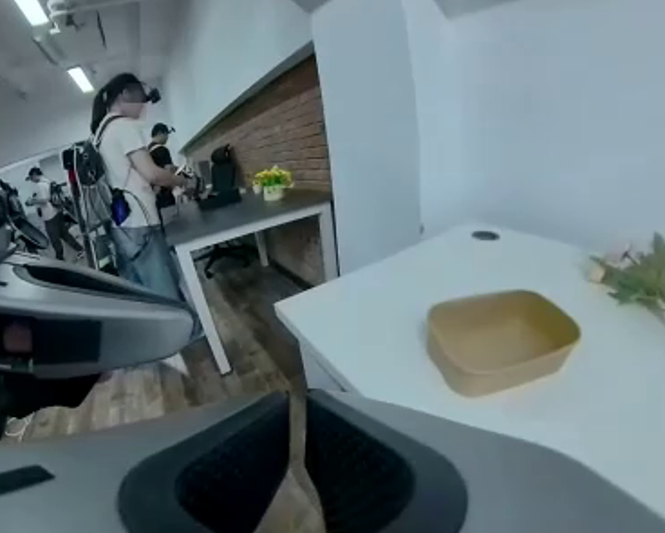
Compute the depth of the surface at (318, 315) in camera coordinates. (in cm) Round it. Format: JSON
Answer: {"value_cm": 42}
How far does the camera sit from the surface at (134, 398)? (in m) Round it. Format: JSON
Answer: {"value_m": 1.11}
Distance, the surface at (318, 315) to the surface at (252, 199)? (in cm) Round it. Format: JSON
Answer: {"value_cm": 131}
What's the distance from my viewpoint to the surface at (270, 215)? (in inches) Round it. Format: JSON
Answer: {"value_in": 46}
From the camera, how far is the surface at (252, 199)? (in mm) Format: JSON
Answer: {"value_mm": 1545}
